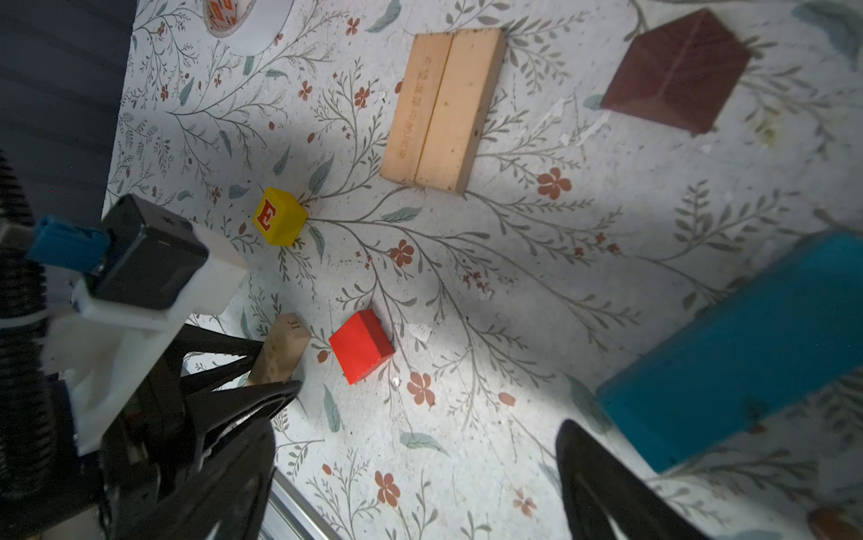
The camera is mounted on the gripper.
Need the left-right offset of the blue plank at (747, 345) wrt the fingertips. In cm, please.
right by 11.2 centimeters

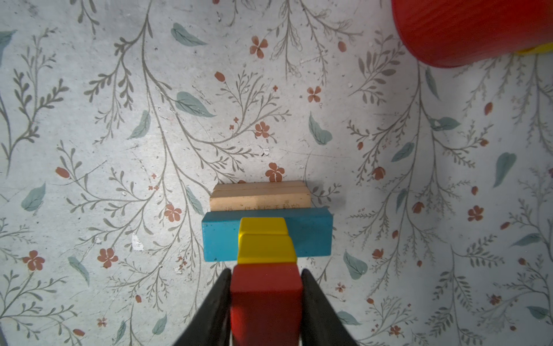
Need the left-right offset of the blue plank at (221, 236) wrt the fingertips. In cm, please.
left by 2.9 centimeters

